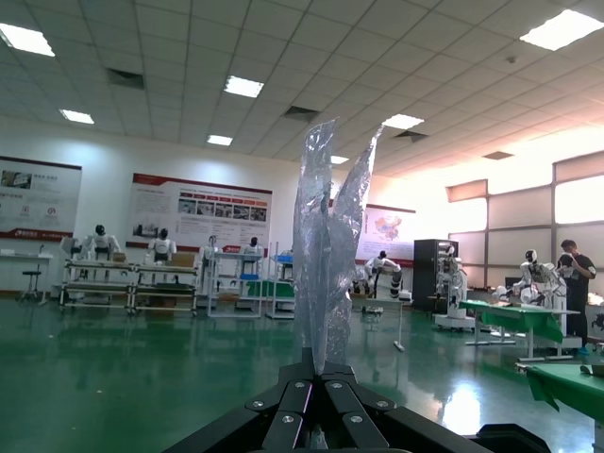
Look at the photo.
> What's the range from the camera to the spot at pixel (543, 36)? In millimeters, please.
4118 millimeters.
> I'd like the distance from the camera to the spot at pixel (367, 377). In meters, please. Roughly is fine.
3.69 meters.
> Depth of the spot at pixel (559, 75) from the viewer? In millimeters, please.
4883 millimeters.
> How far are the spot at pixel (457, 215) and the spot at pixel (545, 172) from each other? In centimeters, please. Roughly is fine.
208 centimeters.
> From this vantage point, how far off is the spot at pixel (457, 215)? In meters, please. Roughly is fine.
9.04 meters.
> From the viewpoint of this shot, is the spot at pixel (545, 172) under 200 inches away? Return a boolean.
False
